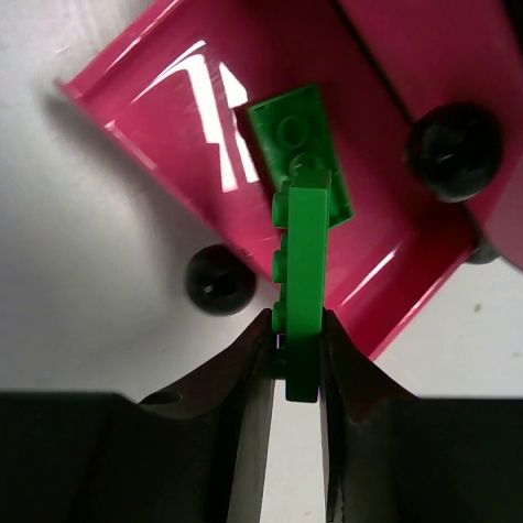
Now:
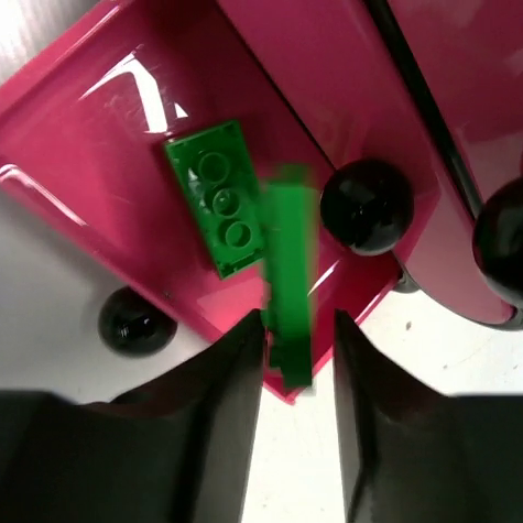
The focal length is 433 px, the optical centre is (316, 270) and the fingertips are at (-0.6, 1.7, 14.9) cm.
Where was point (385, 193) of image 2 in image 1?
[474, 135]
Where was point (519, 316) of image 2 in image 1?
out of view
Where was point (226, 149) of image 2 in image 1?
[305, 113]
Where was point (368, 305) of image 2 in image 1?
[435, 282]
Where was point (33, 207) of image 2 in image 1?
[138, 155]
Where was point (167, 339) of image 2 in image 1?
[247, 299]
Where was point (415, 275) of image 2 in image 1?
[495, 237]
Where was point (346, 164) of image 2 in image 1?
[431, 112]
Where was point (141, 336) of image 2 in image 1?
[223, 295]
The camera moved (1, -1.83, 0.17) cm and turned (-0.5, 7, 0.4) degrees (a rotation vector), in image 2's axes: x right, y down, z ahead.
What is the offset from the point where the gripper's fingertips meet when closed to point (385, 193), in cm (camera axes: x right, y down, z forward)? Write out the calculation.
In image 1: (474, 135)
Lens distortion: small
Without the rotation = (474, 135) rotated by (0.5, -7, -0.4) degrees = (416, 135)
Parallax in y = 135 - 193 = -58 px
Pixels from centre = 135 - 270 = -135 px
Depth = (focal length * move down - pixels from centre * move ahead) / parallax = (433 * (-1.83) - (-135) * 0.17) / (-58) = (-792.39 - (-22.95)) / (-58) = -769.44 / (-58) = 13.3 cm
Right of the camera = (x - centre x) * depth / focal length = (385 - 316) * 13.3 / 433 = 2.1 cm
Down from the camera = (y - centre y) * depth / focal length = (193 - 270) * 13.3 / 433 = -2.4 cm
Offset = (right, down, depth) - fingertips = (2.1, -2.4, 13.3) - (-0.6, 1.7, 14.9) = (2.7, -4.1, -1.6) cm
Between the fingers? no
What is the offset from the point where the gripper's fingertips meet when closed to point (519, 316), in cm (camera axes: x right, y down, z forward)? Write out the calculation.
In image 1: out of view, so can't triangulate
Depth: about 16.8 cm
Right of the camera = (x - centre x) * depth / focal length = (519 - 316) * 16.8 / 433 = 7.9 cm
Down from the camera = (y - centre y) * depth / focal length = (316 - 270) * 16.8 / 433 = 1.8 cm
Offset = (right, down, depth) - fingertips = (7.9, 1.8, 16.8) - (-0.6, 1.7, 14.9) = (8.5, 0.1, 1.9) cm
Between the fingers? no
